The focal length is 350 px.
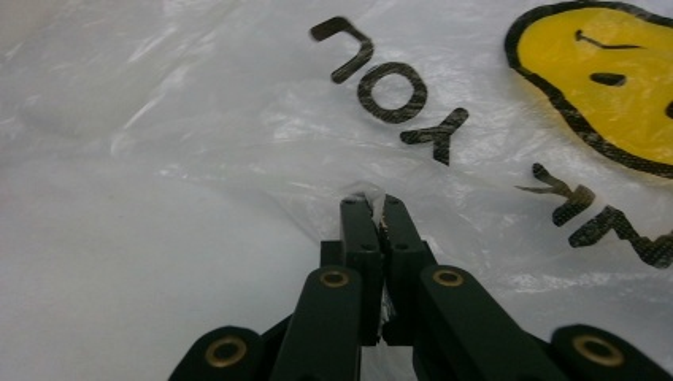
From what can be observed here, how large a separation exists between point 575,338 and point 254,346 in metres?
0.052

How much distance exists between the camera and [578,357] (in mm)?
52

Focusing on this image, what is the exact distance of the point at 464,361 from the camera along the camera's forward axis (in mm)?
51

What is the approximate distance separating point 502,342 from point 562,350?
11mm

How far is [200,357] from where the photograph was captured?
2.13 inches

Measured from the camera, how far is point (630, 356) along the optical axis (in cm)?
5.3

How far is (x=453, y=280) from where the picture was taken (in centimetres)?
7.1

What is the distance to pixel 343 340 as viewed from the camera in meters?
0.054

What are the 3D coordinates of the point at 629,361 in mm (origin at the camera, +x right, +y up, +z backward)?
(44, -26, -52)

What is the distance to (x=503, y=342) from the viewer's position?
5.2 centimetres

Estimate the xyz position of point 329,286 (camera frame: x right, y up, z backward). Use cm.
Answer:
(-0.1, -1.9, -6.9)

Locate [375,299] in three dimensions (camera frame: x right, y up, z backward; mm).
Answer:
(9, -25, -79)

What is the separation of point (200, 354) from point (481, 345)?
0.044 meters

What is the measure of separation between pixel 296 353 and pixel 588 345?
0.047m

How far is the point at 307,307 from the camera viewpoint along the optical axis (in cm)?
6.2

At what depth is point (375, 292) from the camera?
79 mm
